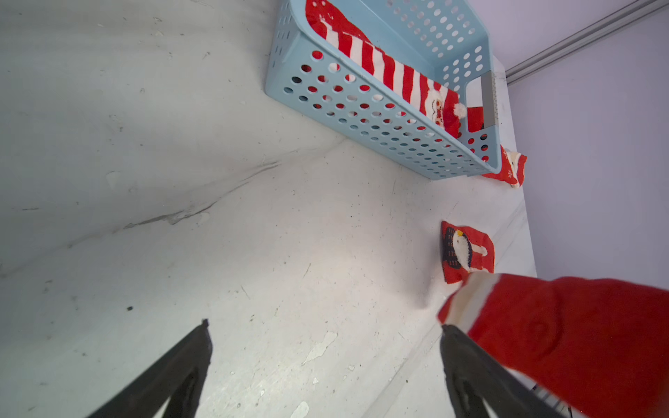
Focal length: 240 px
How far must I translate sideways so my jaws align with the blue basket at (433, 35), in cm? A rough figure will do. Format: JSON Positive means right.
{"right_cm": 15}

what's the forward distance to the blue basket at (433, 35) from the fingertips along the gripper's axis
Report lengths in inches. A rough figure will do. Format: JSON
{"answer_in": 14}

